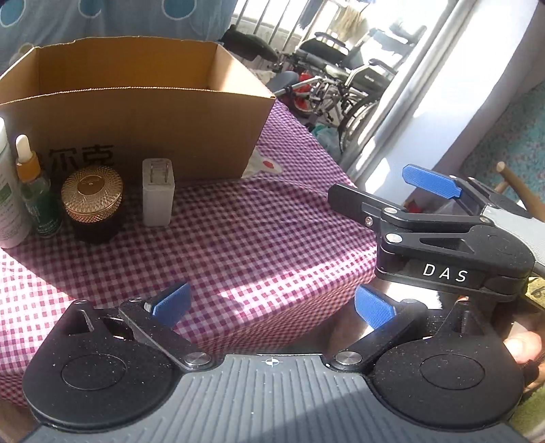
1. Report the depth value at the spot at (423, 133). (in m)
Estimated at 0.899 m.
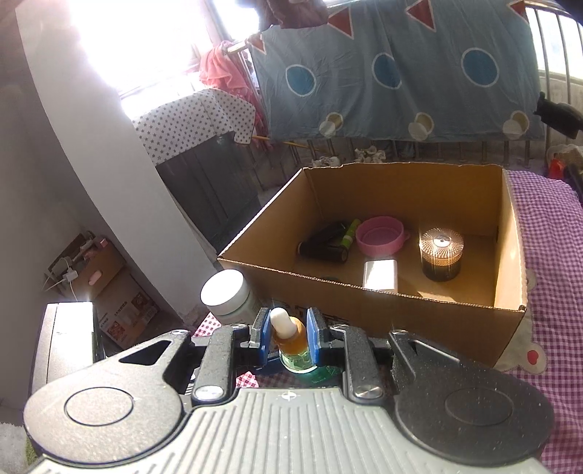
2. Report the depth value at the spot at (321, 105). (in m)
Estimated at 1.465 m.
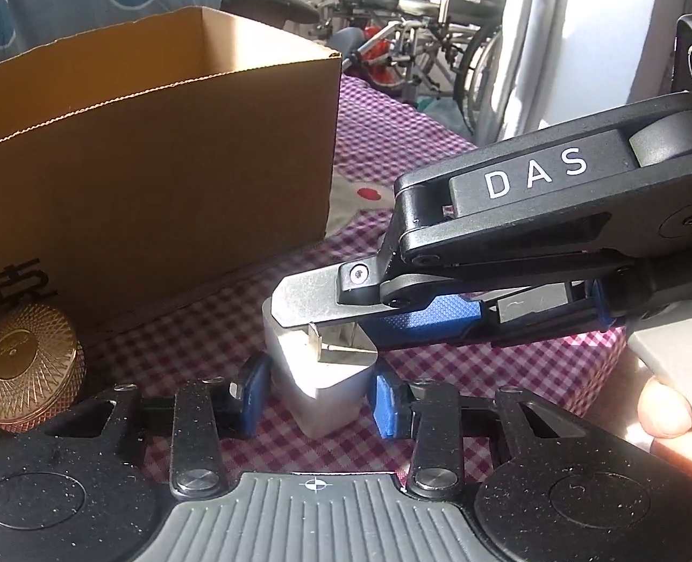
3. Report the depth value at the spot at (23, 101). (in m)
Estimated at 0.218 m.
